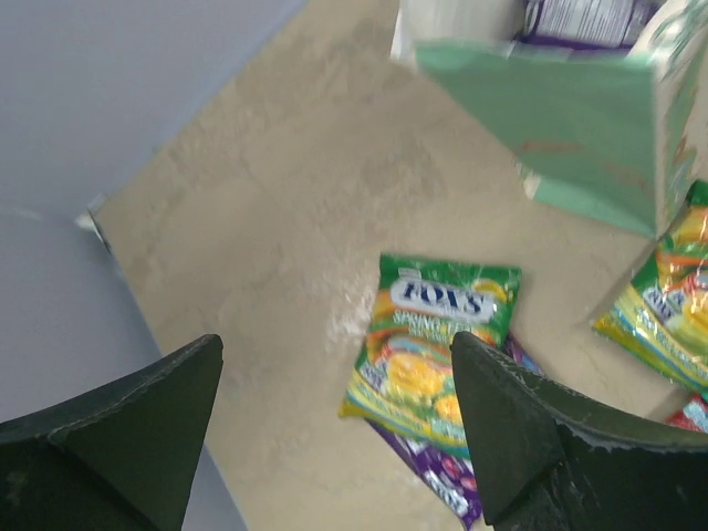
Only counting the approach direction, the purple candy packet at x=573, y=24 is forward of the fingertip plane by 27.6cm.
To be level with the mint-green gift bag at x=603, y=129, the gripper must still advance 11.6cm.
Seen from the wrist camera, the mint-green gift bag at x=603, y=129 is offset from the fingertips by 13.3cm right.
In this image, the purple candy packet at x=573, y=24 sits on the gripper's right.
